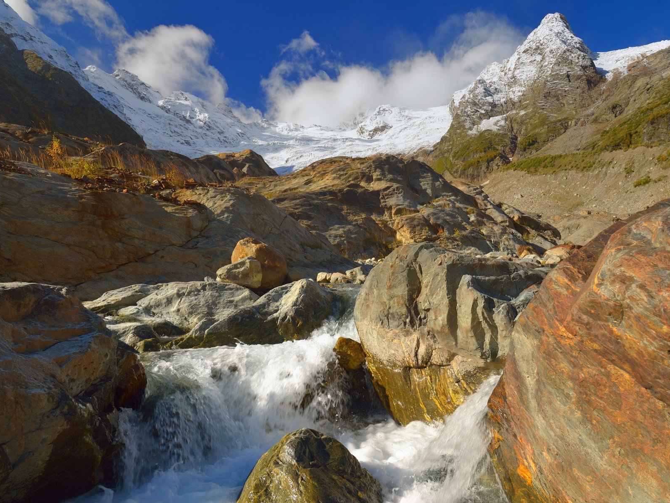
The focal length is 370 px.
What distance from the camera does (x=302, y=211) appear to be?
1971 cm

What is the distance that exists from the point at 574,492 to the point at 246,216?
12716mm

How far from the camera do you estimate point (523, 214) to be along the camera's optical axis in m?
30.4

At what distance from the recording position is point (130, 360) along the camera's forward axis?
16.5 feet

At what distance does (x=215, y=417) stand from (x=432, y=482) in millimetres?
3228

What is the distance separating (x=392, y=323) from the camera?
19.3 ft

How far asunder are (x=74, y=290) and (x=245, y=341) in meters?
5.00

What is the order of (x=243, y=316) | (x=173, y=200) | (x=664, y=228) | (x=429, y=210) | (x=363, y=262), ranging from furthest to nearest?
(x=429, y=210) → (x=363, y=262) → (x=173, y=200) → (x=243, y=316) → (x=664, y=228)

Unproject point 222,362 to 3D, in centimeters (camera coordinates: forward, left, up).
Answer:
(640, 198, -194)

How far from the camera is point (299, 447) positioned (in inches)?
153

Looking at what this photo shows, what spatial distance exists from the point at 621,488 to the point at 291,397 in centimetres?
452

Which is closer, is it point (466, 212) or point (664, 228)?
point (664, 228)

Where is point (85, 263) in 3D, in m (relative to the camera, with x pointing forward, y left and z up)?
(9.76, 6.77, -0.31)

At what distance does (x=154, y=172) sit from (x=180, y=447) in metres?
16.6

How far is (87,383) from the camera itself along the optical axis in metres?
4.20

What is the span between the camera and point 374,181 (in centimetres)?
2591

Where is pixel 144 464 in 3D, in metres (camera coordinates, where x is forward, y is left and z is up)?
(4.67, 2.46, -2.74)

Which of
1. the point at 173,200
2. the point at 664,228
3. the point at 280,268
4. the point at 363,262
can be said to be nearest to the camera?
the point at 664,228

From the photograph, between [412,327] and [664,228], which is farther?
[412,327]

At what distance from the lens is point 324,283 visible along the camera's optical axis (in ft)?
36.5

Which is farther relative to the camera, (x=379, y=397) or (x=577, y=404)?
(x=379, y=397)

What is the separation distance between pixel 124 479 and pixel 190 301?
4092 mm

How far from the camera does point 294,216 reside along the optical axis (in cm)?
1923
